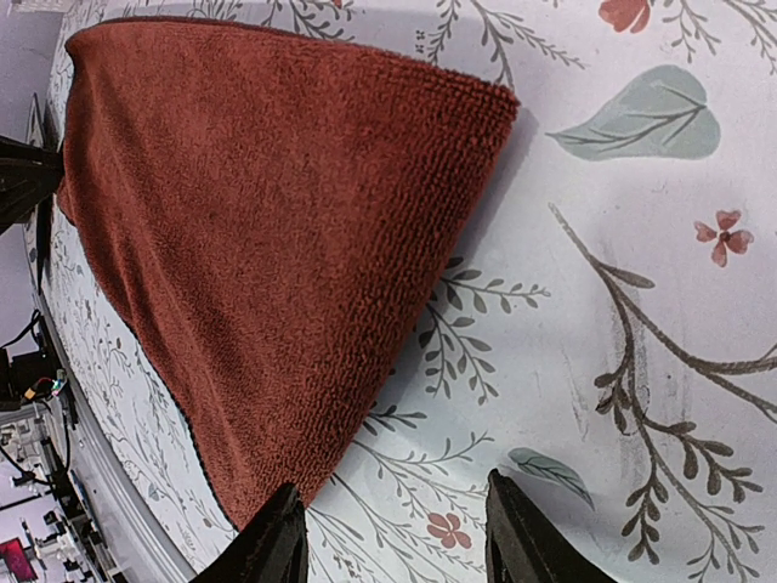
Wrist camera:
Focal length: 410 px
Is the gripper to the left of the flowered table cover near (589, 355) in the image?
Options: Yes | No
Yes

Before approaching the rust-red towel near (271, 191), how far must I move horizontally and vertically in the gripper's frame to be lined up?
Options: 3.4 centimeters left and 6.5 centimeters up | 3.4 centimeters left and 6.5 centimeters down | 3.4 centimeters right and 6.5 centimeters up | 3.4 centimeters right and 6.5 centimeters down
3.4 centimeters left and 6.5 centimeters up

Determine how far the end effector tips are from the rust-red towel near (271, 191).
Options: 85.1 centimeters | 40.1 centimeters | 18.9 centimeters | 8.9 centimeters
8.9 centimeters

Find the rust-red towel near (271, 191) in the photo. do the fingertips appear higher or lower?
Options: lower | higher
lower

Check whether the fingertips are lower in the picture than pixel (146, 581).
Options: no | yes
no

